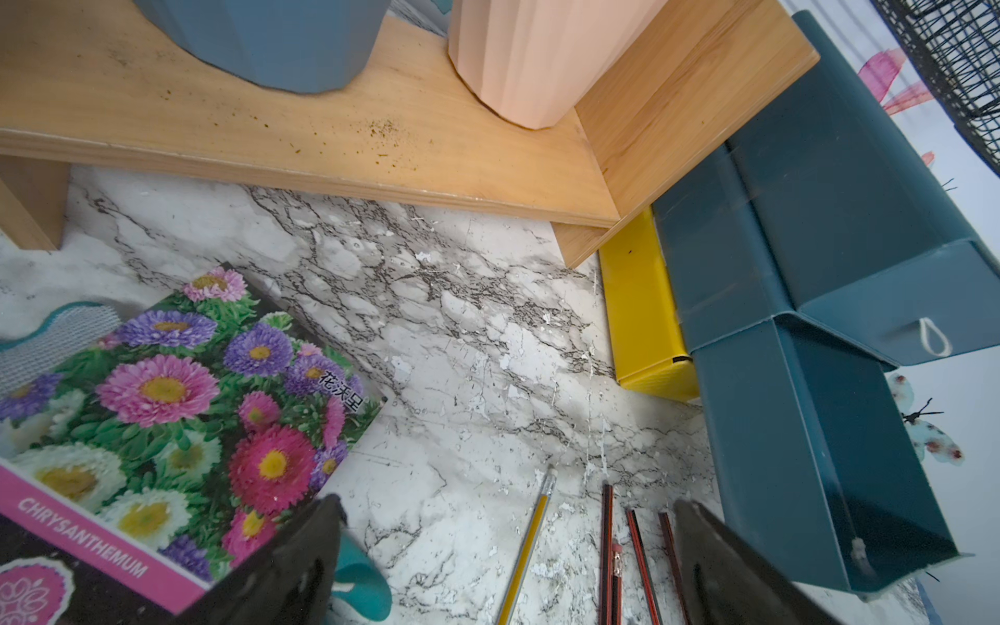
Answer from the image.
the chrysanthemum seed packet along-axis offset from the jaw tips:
48mm
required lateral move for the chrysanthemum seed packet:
left
